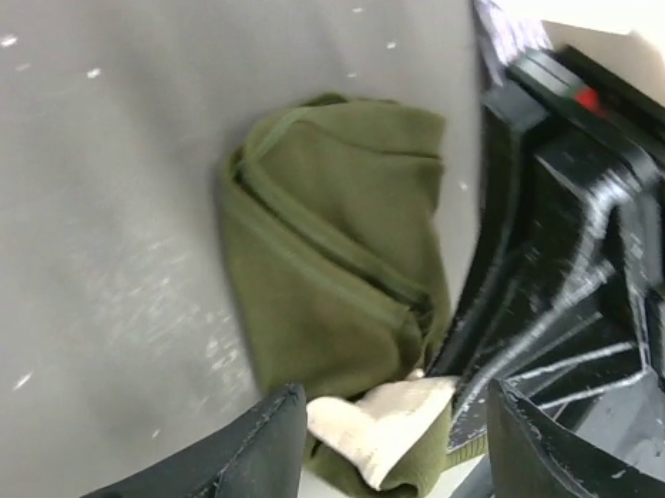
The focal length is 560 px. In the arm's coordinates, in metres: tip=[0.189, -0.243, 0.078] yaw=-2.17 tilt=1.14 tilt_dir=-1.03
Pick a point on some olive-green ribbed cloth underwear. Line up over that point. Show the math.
Olive-green ribbed cloth underwear: at (331, 184)
Going straight down, the gripper lands at: (268, 392)
Offset right in the picture ≈ 0.014 m
Offset up in the picture ≈ 0.075 m
Picture right, in the arm's axes = (cos(yaw), sin(yaw)) = (cos(-2.17), sin(-2.17)) = (-0.564, -0.826)
Picture up, in the arm's axes = (-sin(yaw), cos(yaw)) = (0.826, -0.564)
Move = offset right × picture right + offset up × picture up = 0.014 × (-0.564, -0.826) + 0.075 × (0.826, -0.564) = (0.054, -0.054) m
Target = tip + move = (0.189, -0.243) + (0.054, -0.054) = (0.243, -0.297) m
Length of the move = √(0.054² + (-0.054)²) = 0.076 m
Already lined up (within 0.02 m)? 0.076 ≥ 0.02, so no
